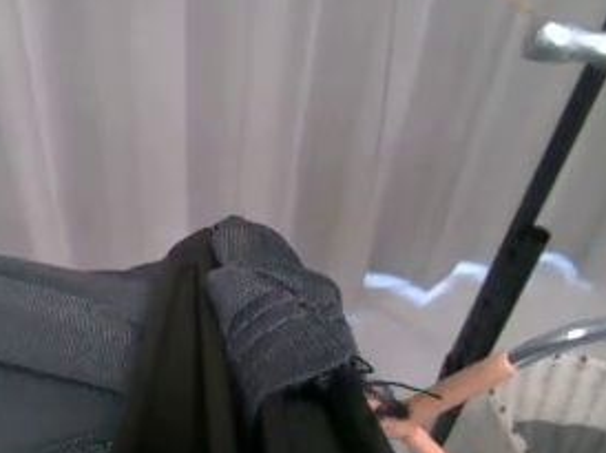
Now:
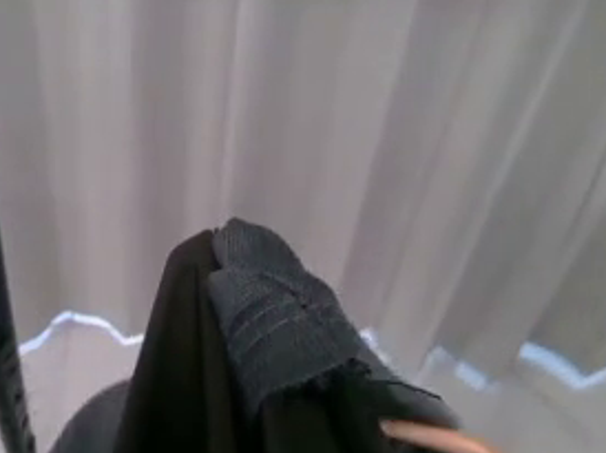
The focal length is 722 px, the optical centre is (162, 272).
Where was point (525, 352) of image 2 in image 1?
[369, 281]
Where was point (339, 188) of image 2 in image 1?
[163, 160]
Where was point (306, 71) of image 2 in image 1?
[102, 54]
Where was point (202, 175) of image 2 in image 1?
[30, 173]
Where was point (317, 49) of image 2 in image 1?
[107, 31]
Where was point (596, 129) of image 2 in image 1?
[371, 61]
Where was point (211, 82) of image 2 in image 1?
[14, 81]
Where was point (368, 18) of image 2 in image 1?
out of view
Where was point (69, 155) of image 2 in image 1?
out of view
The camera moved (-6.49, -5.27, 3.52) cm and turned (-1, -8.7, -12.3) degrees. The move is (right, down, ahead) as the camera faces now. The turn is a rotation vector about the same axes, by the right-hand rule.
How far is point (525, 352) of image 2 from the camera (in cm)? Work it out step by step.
Match in image 1: (369, 281)
Lens distortion: small
Corrected for the turn = (369, 281) rotated by (1, 8.7, 12.3) degrees = (487, 327)
Disparity in x = 487 − 525 = -38 px
Pixels from centre = 487 − 162 = 325 px
Depth = (focal length × move right − pixels from centre × move ahead) ÷ disparity = (722 × (-6.49) − 325 × 3.52) ÷ (-38) = (-4685.78 − 1144) ÷ (-38) = -5829.78 ÷ (-38) = 153.4 cm
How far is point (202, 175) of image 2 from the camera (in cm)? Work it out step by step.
Match in image 1: (30, 173)
Lens distortion: small
Corrected for the turn = (30, 173) rotated by (1, 8.7, 12.3) degrees = (165, 148)
Disparity in x = 165 − 202 = -37 px
Pixels from centre = 165 − 162 = 3 px
Depth = (focal length × move right − pixels from centre × move ahead) ÷ disparity = (722 × (-6.49) − 3 × 3.52) ÷ (-37) = (-4685.78 − 10.56) ÷ (-37) = -4696.34 ÷ (-37) = 126.9 cm
